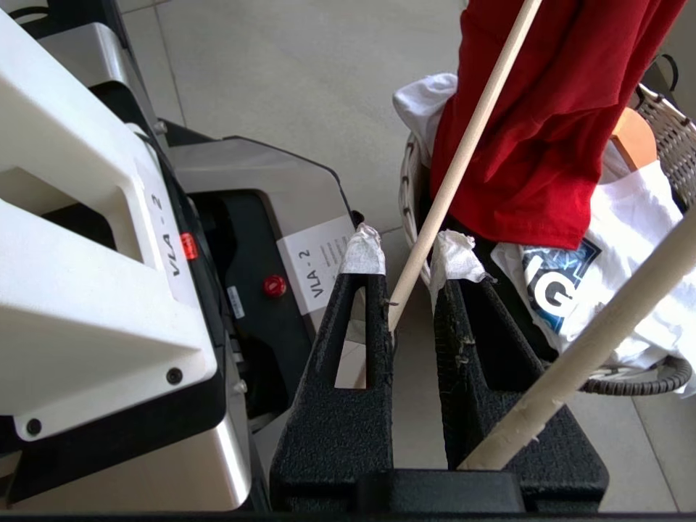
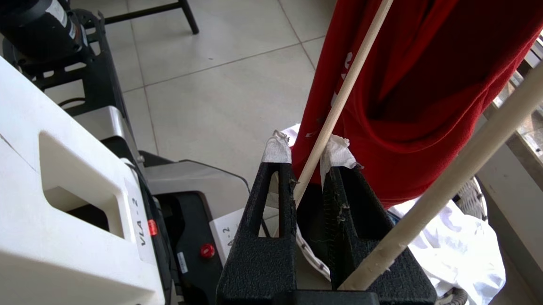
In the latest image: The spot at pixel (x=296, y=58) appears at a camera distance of one thousand one hundred seventy millimetres.
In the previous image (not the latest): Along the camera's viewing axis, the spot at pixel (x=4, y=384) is two hundred thirty-two millimetres out.
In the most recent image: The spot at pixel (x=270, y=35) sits one thousand two hundred thirty-nine millimetres from the camera.
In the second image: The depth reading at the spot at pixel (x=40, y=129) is two hundred twenty-seven millimetres.
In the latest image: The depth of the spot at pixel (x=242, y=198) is six hundred fifty-four millimetres.
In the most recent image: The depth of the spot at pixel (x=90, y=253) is two hundred thirty-five millimetres.
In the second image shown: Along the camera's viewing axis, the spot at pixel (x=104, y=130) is four hundred twenty-five millimetres out.
